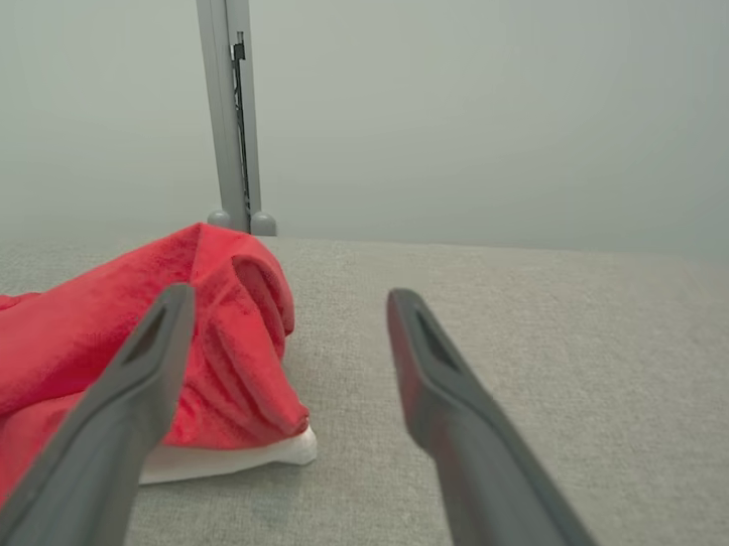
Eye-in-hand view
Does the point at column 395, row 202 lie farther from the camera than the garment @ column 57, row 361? Yes
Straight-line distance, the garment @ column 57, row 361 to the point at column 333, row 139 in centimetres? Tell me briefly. Looks like 54.6 cm.
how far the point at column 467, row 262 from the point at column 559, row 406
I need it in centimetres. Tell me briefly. Around 16.8 cm.
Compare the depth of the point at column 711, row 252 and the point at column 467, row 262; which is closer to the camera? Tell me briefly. The nearer one is the point at column 467, row 262.
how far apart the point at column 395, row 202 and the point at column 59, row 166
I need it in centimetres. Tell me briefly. The distance is about 53.2 cm.
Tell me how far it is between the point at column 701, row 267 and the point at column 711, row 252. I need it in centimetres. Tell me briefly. Close to 36.8 cm.
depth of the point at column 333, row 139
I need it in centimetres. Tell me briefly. Around 68.9 cm.
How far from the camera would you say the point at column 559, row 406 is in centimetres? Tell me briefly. The depth is 28.6 cm.
